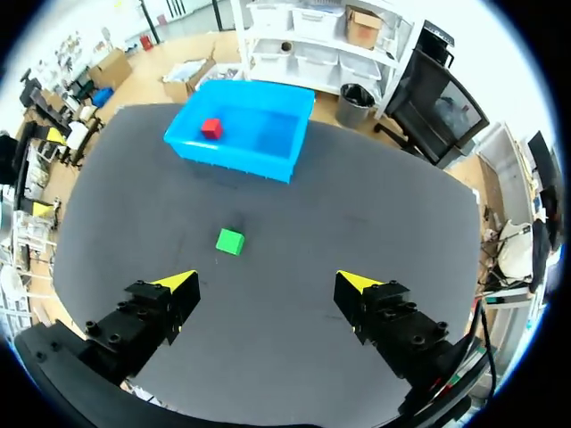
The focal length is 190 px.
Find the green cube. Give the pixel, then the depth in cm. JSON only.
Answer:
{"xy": [231, 242], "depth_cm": 24.9}

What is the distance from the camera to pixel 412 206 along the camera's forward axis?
28.6cm

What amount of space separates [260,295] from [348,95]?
1.338 m

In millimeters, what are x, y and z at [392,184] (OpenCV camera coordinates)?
(217, -45, 300)

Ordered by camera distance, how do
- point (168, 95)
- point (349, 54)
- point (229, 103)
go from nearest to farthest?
point (229, 103) < point (349, 54) < point (168, 95)

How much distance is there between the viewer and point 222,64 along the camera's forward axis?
49.26 inches

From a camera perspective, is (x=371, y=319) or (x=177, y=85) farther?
(x=177, y=85)

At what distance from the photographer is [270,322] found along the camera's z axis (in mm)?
240

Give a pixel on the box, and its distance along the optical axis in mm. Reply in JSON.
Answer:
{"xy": [236, 163], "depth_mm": 288}

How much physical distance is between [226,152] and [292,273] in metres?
0.197

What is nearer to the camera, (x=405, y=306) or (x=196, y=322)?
(x=405, y=306)

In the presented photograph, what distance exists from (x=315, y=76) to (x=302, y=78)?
4.15 inches

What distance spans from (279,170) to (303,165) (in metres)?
0.064

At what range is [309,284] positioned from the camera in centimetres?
25.6

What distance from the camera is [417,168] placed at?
310 mm

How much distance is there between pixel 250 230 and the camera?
28.3 cm

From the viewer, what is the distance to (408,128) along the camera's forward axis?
0.774m

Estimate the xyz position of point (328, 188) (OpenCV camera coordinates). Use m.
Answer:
(0.088, -0.032, 0.300)

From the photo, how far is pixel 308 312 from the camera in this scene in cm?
24.3
